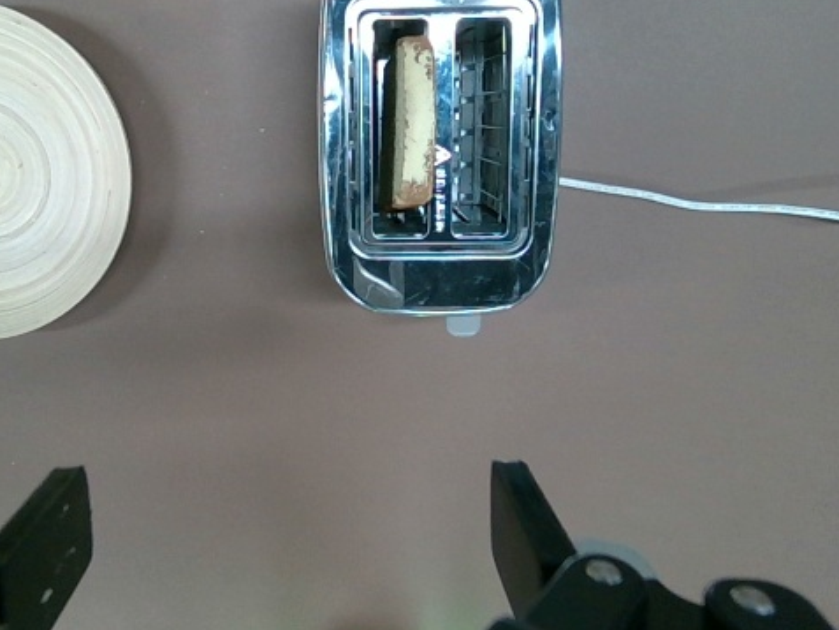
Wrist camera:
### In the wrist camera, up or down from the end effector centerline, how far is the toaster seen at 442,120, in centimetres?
up by 9.6 centimetres

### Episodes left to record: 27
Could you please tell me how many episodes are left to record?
27 episodes

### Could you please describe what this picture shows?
A view from above shows a shiny metal toaster with a slice of bread in its left slot, a round pale plate or board with a ringed pattern at the left, and dark gripper parts at the bottom edge.

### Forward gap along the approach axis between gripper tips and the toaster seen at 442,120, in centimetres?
approx. 28.2 centimetres

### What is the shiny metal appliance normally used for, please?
Toasting bread

